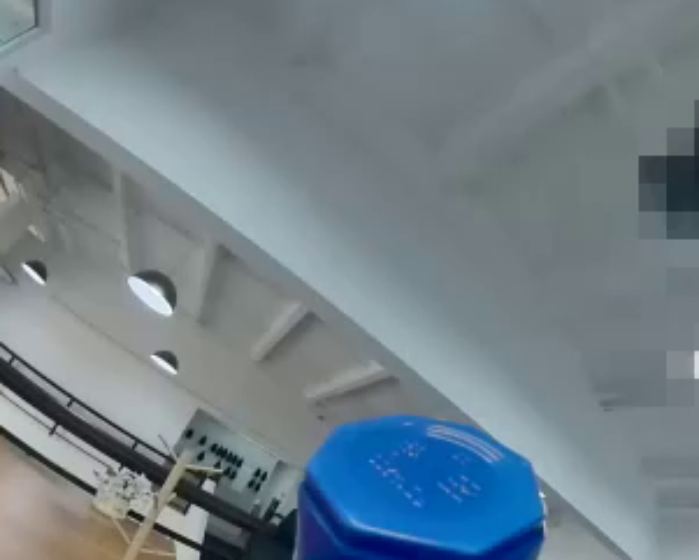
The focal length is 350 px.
<question>The point at column 251, row 349 vs the point at column 340, row 386: how much deeper into the scene is the first? Answer in feet. Answer in a sentence.</question>
<answer>The distance from the camera to the point at column 251, row 349 exceeds that to the point at column 340, row 386 by 3.7 ft.</answer>
<question>Is the point at column 444, row 105 set back farther from the camera than the point at column 77, row 198? Answer yes or no.</question>
<answer>no</answer>
<question>The point at column 251, row 349 from the point at column 77, row 198, distance? Answer in feet. Answer in a sentence.</question>
<answer>The direct distance between the point at column 251, row 349 and the point at column 77, row 198 works out to 13.6 ft.</answer>
